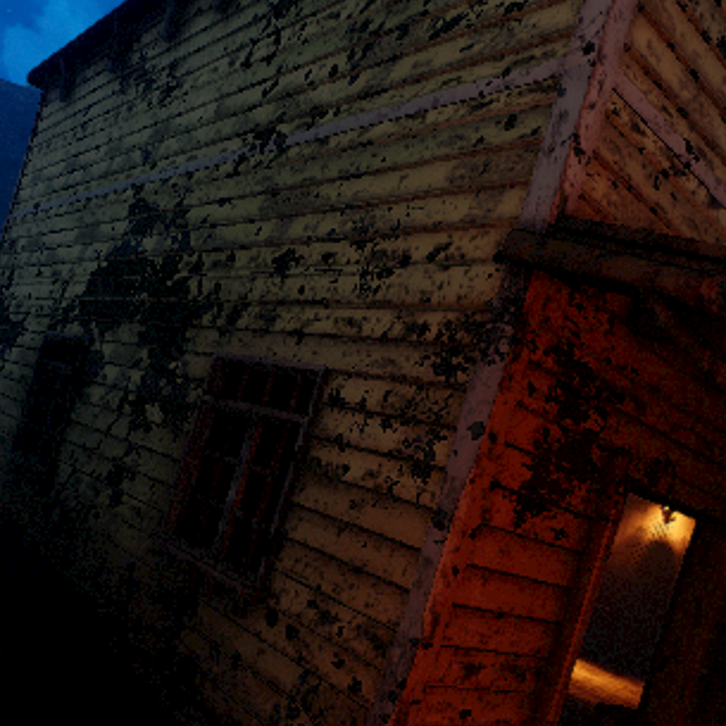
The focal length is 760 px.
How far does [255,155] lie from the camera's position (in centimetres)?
636

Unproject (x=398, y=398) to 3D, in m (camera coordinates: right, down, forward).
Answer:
(0.19, 0.22, 4.25)

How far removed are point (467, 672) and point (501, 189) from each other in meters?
2.54

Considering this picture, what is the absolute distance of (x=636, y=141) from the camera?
14.2 ft

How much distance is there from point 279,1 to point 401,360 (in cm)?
396

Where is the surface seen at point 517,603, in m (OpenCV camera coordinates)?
(0.84, 1.33, 4.05)

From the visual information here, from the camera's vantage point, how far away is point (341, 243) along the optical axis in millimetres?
5136

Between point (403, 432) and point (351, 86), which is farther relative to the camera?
point (351, 86)

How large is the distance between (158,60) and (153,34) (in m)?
0.53

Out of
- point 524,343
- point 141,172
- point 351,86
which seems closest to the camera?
point 524,343

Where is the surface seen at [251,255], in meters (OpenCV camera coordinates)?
(-0.87, -0.77, 5.96)

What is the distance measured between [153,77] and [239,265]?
12.0ft

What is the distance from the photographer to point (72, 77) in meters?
11.0

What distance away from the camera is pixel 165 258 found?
23.3 ft

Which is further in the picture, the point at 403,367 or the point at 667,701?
the point at 667,701

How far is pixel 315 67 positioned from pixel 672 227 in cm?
293

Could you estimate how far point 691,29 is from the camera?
4.58 meters

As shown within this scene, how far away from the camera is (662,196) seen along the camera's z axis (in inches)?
179

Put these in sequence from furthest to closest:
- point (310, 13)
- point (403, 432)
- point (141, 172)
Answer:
point (141, 172), point (310, 13), point (403, 432)

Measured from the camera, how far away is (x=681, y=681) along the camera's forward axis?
17.4ft

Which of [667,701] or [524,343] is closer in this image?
[524,343]

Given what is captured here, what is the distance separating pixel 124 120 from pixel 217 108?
2286mm

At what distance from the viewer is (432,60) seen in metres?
5.02
